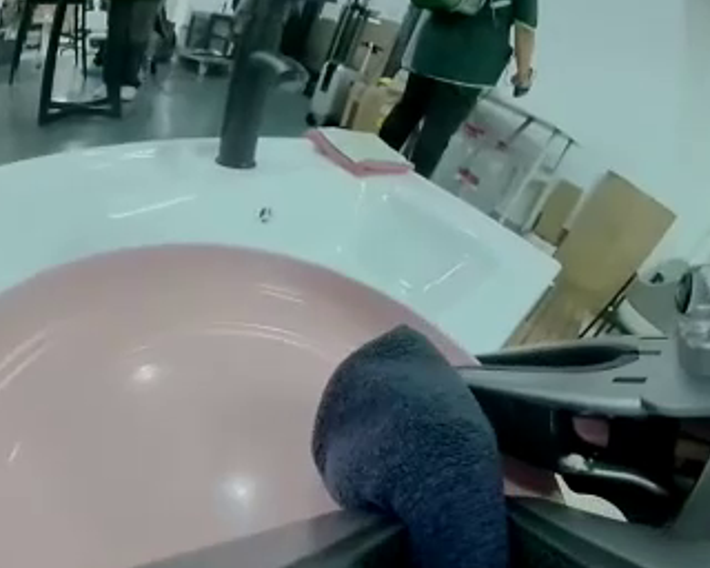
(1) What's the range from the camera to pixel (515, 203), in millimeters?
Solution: 2185 mm
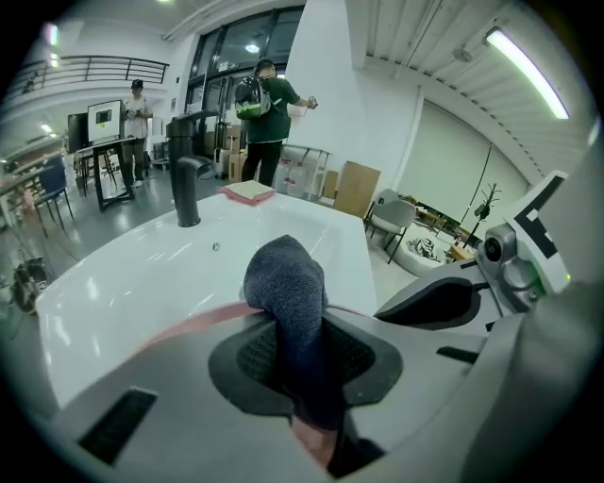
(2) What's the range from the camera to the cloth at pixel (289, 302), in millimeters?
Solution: 86 mm
